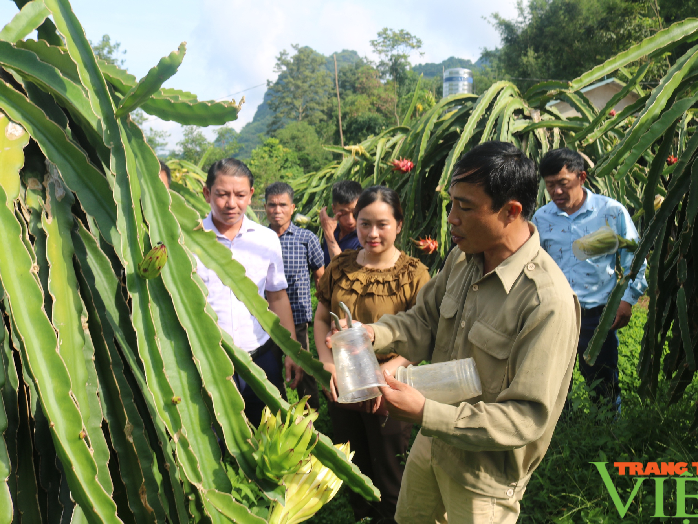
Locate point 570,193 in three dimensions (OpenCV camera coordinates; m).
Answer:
(1.38, -0.43, 3.51)

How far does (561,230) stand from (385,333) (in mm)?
2080

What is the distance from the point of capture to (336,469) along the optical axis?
52.1 inches

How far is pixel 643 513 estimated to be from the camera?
2.44 meters

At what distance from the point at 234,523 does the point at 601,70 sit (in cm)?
235

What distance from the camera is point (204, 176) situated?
22.7ft

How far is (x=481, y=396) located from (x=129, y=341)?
3.81 ft

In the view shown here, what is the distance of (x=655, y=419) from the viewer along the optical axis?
3.01m

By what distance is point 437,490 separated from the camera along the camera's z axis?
6.75ft

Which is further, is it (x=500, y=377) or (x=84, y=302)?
(x=500, y=377)

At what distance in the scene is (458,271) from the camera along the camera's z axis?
211 centimetres

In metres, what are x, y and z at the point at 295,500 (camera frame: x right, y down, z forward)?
(-0.12, 0.54, 1.27)

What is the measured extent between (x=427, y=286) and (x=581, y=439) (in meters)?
1.46

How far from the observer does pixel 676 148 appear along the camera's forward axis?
21.1 feet

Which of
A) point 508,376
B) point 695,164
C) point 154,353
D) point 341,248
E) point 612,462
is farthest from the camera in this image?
point 341,248

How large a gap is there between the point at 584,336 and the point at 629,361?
1748mm

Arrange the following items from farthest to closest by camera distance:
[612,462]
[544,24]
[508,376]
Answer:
[544,24], [612,462], [508,376]

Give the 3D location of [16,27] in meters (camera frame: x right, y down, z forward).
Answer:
(-0.72, -0.51, 1.23)

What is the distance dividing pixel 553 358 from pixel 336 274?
144 centimetres

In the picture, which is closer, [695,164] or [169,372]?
[169,372]

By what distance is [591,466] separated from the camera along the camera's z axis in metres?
2.81

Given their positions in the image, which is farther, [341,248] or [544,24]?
[544,24]

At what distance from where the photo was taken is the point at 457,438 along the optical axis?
5.25 ft
